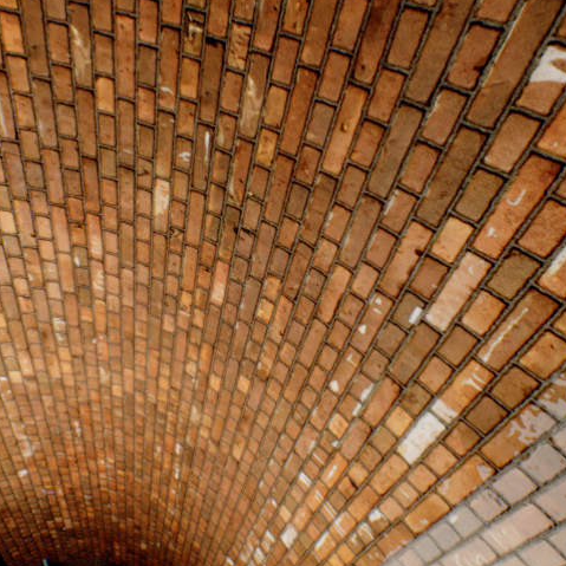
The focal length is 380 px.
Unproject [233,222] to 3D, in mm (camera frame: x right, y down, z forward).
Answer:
(-231, -282, 1697)

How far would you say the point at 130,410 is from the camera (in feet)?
9.97

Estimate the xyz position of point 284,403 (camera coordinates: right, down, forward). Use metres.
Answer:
(0.00, 0.64, 2.13)

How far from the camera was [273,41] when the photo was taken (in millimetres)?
1213

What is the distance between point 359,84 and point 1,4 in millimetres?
1392

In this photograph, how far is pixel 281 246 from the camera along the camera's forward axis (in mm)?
1640

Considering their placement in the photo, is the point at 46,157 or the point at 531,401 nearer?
the point at 531,401

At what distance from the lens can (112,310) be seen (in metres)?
2.33

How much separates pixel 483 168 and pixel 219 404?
210 cm

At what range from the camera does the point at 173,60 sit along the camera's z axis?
1.36 metres

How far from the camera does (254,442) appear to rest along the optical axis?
2.50 m

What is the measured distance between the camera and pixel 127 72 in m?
1.42

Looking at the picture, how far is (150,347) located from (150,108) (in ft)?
5.11

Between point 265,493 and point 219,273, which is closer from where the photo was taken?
point 219,273

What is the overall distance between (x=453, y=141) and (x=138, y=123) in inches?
48.7

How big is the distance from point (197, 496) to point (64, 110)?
3266mm

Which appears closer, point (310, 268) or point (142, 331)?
point (310, 268)

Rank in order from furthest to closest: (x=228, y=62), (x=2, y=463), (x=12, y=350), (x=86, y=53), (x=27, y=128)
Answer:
(x=2, y=463) > (x=12, y=350) > (x=27, y=128) > (x=86, y=53) > (x=228, y=62)

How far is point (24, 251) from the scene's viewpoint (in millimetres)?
2038

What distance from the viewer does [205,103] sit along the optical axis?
4.67 ft

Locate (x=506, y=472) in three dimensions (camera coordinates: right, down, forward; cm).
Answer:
(73, 61, 136)

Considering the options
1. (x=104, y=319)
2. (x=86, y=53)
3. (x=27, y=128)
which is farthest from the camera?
(x=104, y=319)

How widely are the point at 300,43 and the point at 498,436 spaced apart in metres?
1.44
